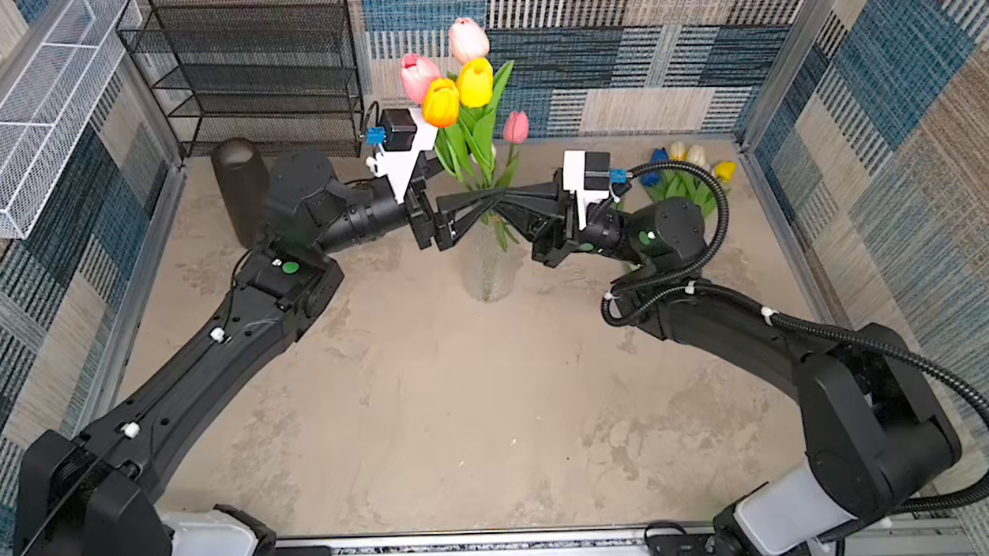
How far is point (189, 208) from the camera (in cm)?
113.5
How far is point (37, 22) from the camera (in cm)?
85.7
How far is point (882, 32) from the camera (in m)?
0.906
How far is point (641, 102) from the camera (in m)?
1.229
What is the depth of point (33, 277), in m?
0.831
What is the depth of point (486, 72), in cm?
51.3
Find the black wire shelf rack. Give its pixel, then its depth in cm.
(268, 64), 113.0 cm
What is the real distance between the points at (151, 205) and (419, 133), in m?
0.838
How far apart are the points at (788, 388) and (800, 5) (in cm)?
81.6
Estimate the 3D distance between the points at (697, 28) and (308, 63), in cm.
72.3
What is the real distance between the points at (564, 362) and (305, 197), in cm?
57.7
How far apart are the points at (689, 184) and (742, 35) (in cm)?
29.0
